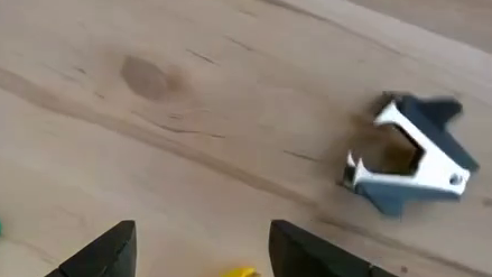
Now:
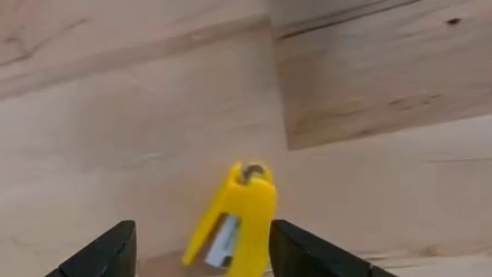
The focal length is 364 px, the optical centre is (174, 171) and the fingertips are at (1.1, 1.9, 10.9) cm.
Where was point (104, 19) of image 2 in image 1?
[231, 144]
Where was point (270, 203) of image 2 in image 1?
out of view
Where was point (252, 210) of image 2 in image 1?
out of view
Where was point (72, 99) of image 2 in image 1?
[183, 169]
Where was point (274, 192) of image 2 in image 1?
out of view
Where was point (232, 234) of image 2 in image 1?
out of view
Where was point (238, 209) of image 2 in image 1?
out of view
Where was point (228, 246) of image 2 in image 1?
out of view
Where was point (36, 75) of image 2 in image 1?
[173, 144]
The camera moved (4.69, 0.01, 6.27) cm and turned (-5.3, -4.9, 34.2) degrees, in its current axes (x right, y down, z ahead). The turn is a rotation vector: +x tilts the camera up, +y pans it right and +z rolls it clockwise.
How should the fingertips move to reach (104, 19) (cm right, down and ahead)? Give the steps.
In image 1: (231, 144)
Lens distortion: small
With the camera's turn undone = (231, 144) rotated by (5.3, 4.9, -34.2) degrees = (227, 74)
Parallax in x = 227 - 104 = 123 px
Pixels from centre = 227 - 174 = 53 px
Depth = (focal length * move right - pixels from centre * move ahead) / parallax = (364 * 4.69 - 53 * 6.27) / 123 = (1707.16 - 332.31) / 123 = 1374.85 / 123 = 11.2 cm
Right of the camera = (x - centre x) * depth / focal length = (104 - 174) * 11.2 / 364 = -2.2 cm
Down from the camera = (y - centre y) * depth / focal length = (19 - 171) * 11.2 / 364 = -4.7 cm
From the fingertips = (right, down, depth) - fingertips = (-2.2, -4.7, 11.2) - (1.1, 1.9, 10.9) = (-3.3, -6.6, 0.3) cm
Between the fingers? no
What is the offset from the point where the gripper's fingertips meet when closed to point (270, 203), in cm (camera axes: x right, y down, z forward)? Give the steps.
In image 1: out of view, so can't triangulate
Depth by eye: about 11.5 cm
Right of the camera = (x - centre x) * depth / focal length = (270 - 174) * 11.5 / 364 = 3.0 cm
Down from the camera = (y - centre y) * depth / focal length = (203 - 171) * 11.5 / 364 = 1.0 cm
From the fingertips = (right, down, depth) - fingertips = (3.0, 1.0, 11.5) - (1.1, 1.9, 10.9) = (1.9, -0.9, 0.6) cm
Between the fingers? maybe
